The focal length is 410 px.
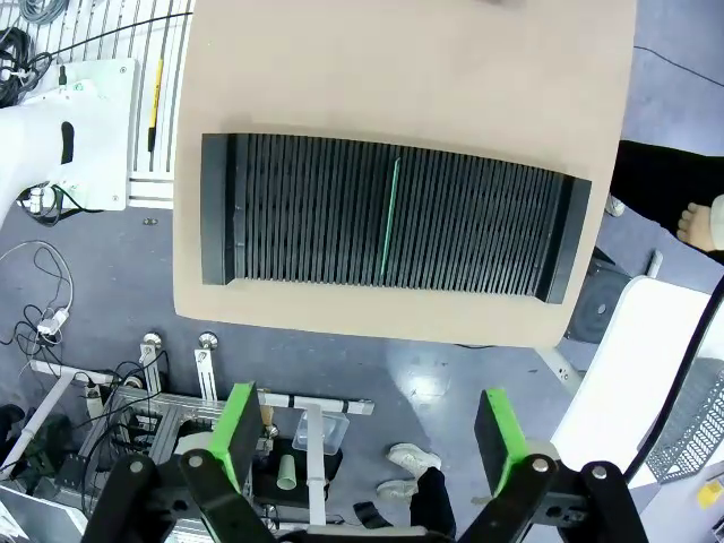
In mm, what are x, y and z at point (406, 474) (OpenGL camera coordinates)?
(242, -1032, -1992)

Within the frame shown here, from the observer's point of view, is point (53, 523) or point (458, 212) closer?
point (458, 212)

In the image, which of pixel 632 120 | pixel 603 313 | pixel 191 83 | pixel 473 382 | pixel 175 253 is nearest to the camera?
pixel 191 83

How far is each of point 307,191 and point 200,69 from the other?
0.657 ft

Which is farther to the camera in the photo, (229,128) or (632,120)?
(632,120)

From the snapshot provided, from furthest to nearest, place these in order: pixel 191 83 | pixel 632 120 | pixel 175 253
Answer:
pixel 632 120
pixel 175 253
pixel 191 83

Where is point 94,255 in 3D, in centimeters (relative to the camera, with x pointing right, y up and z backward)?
(-103.2, 10.1, -133.2)

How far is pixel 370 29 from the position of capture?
0.41 metres

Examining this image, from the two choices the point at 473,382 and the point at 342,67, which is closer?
the point at 342,67

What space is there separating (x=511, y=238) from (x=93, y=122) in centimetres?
60.8

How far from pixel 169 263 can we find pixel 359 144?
1.18 metres

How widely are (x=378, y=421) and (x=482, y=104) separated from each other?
1.61m

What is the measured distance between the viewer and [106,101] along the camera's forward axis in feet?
1.64

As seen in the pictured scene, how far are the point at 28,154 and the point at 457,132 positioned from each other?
514 mm

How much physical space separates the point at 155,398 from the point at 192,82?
1397 mm

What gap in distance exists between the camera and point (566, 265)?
19.97 inches

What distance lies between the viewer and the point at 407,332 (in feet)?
1.87

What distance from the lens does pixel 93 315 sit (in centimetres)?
141.8

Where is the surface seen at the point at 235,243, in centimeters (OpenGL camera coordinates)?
(-15.0, 4.5, -47.0)

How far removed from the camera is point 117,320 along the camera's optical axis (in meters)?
1.44

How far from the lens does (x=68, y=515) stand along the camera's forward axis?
30.62 inches

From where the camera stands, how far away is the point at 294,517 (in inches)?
79.79

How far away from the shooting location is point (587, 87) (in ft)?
1.50
